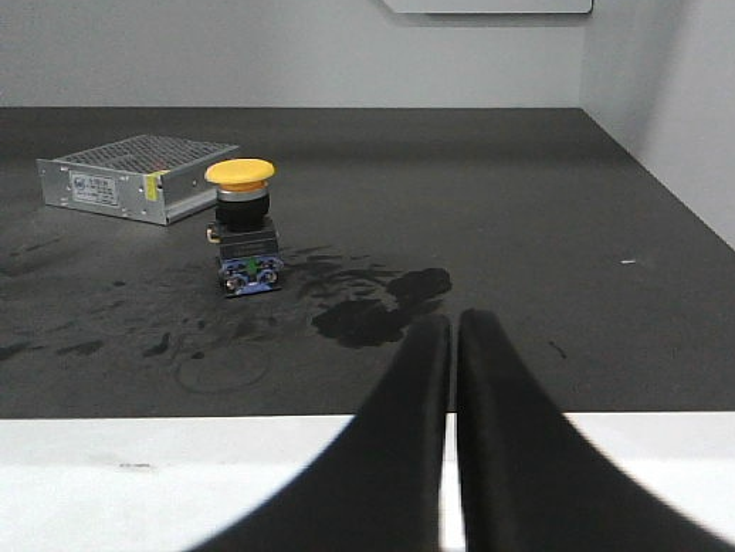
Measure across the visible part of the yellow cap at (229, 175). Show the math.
Actual span ≈ 3.7 cm
Edges: (205, 175), (273, 175)
Span in the image = 273 - 205 = 68 px
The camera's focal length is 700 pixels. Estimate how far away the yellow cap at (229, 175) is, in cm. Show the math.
Depth = focal length * actual span / span in the image = 700 * 3.7 / 68 = 38.1 cm
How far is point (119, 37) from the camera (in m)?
0.99
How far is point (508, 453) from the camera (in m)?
0.08
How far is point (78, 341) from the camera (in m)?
0.37
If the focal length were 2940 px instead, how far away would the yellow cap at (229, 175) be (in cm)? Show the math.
Depth = focal length * actual span / span in the image = 2940 * 3.7 / 68 = 160.0 cm
